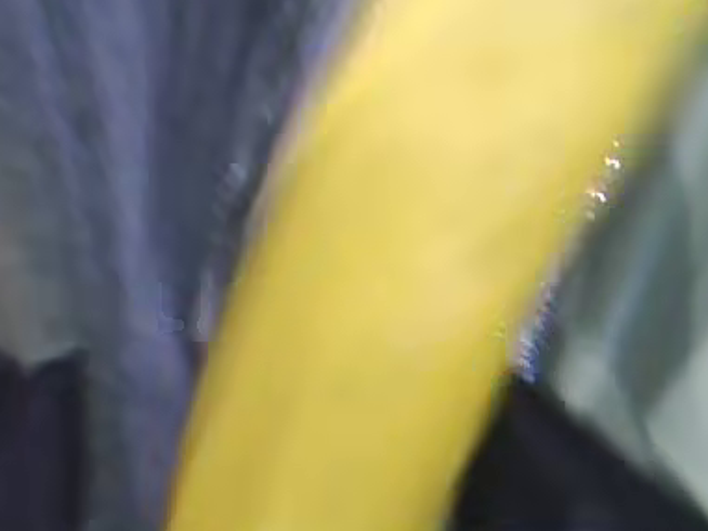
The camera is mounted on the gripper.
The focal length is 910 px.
(1) Find the distance between the surface at (34, 439) and the surface at (593, 520). Report lengths in centimeters. Leave out the unit.
Solution: 5.3
(2) how far away is the surface at (471, 500) from the camera in this shot
Report lengths in centimeters. Leave out the unit.
Solution: 8.8
(3) What distance is the surface at (480, 470) from the camera at? Report lengths in centimeters. Leave out the unit.
Solution: 8.8
(4) In this picture, how far from the camera is the surface at (593, 520)? Report lengths in centimeters. Leave out the unit.
Solution: 8.0
(5) What's the camera's distance to the surface at (383, 375)? Report lengths in centimeters. Leave out the unit.
Solution: 7.9
(6) Could you estimate how far the surface at (480, 515) is from the camera? Report lengths in centimeters. Leave out the unit.
Solution: 8.6
